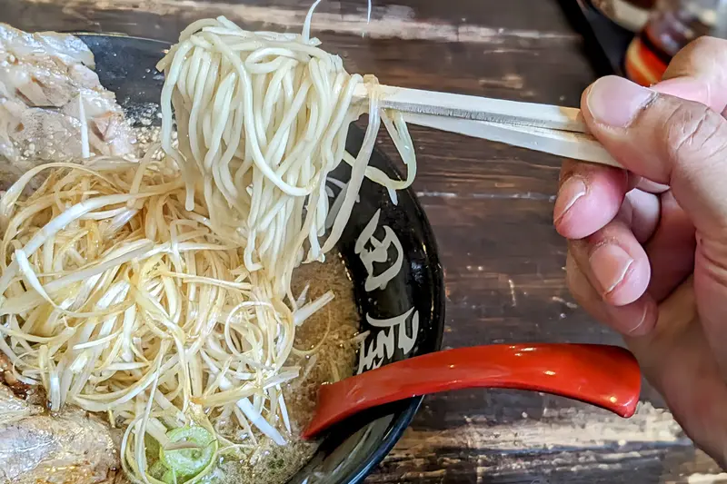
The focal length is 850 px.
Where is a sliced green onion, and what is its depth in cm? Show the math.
Position in the image: (188, 455)
Edges: (162, 479), (209, 432)
Apparent size = sqrt((209 - 162)^2 + (479 - 432)^2) = 66 px
Physical size ≈ 2.7 cm
Distance from the camera = focal length * physical size / apparent size = 850 * 2.7 / 66 = 34.8 cm
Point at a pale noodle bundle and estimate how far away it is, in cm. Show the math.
Position in the image: (270, 139)
Edges: (204, 22), (330, 248)
Apparent size = sqrt((330 - 204)^2 + (248 - 22)^2) = 259 px
Physical size ≈ 9.8 cm
Distance from the camera = focal length * physical size / apparent size = 850 * 9.8 / 259 = 32.2 cm
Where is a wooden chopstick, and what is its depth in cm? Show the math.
Position in the image: (498, 122)
Edges: (356, 91), (620, 165)
Apparent size = sqrt((620 - 356)^2 + (165 - 91)^2) = 274 px
Physical size ≈ 9.9 cm
Distance from the camera = focal length * physical size / apparent size = 850 * 9.9 / 274 = 30.7 cm
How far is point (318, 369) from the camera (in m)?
0.397
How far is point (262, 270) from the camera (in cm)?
37.8
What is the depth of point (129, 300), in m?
0.356
